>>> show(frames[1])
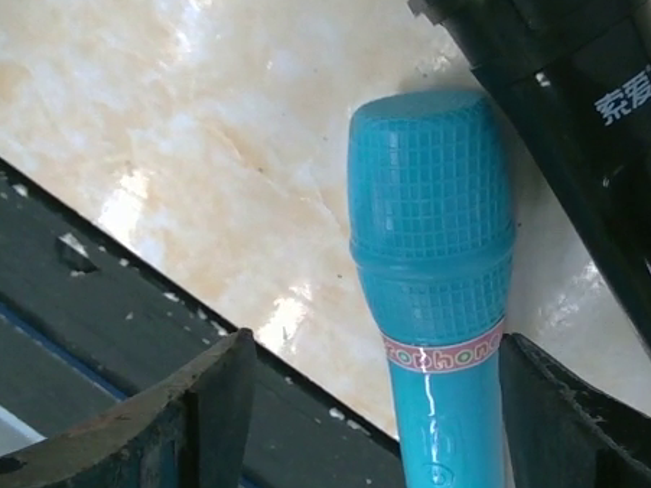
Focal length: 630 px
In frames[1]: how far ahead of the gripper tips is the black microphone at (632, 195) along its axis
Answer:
1.8 centimetres
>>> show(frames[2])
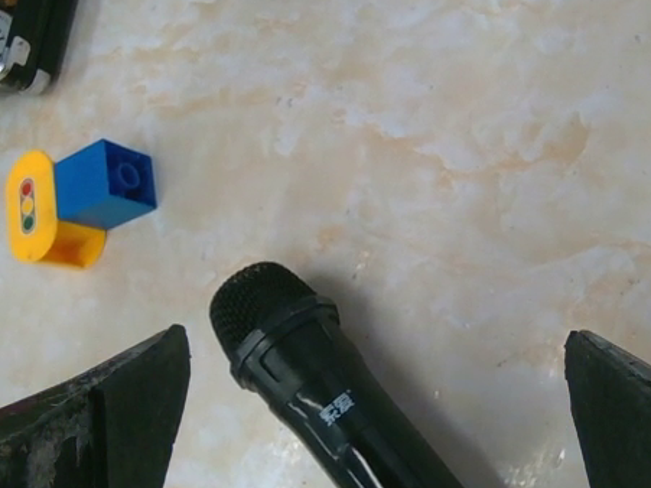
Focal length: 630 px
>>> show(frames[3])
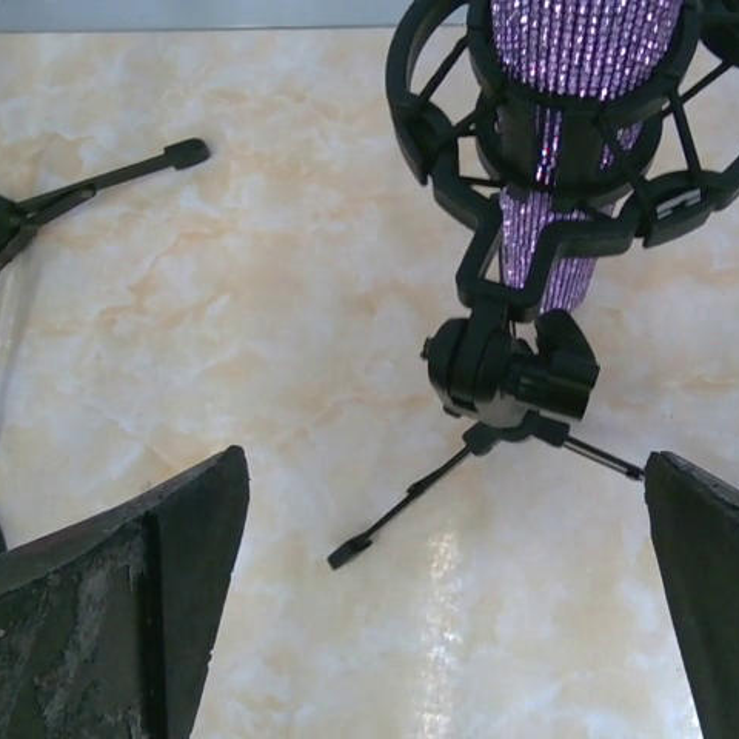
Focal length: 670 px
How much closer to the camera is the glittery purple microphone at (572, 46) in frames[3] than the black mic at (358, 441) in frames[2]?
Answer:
8.5 centimetres
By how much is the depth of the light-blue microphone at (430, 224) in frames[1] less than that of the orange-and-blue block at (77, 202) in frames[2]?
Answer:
16.5 centimetres
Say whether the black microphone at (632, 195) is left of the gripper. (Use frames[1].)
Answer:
No
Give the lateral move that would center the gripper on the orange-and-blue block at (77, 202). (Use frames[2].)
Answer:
Left 15.6 centimetres
